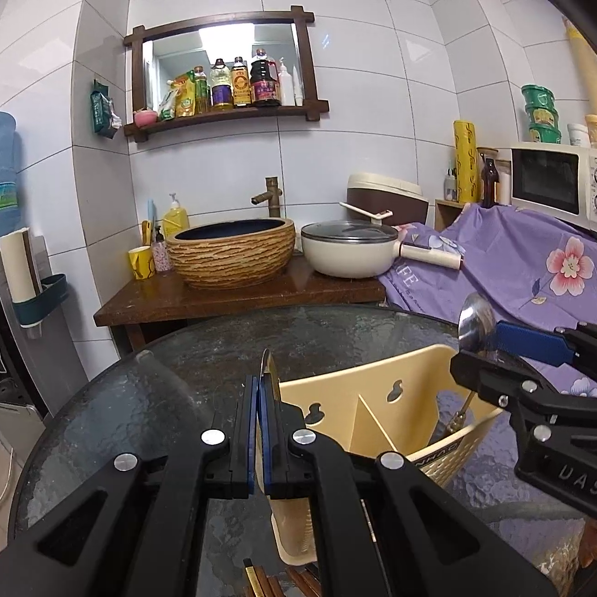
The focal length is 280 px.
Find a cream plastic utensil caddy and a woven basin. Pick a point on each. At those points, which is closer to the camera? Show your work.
Cream plastic utensil caddy: pixel (386, 409), depth ≈ 17.3 cm
Woven basin: pixel (238, 253), depth ≈ 66.7 cm
Comparison: 17.3 < 66.7
Closer: cream plastic utensil caddy
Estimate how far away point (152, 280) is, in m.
0.902
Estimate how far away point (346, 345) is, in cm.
46.3
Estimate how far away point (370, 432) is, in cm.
15.1
